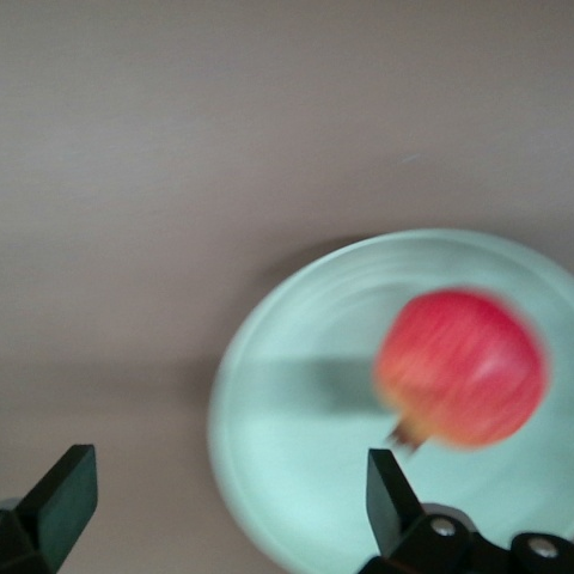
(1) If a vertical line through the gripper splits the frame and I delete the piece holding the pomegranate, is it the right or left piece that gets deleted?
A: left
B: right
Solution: B
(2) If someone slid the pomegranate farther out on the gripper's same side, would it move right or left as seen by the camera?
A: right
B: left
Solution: A
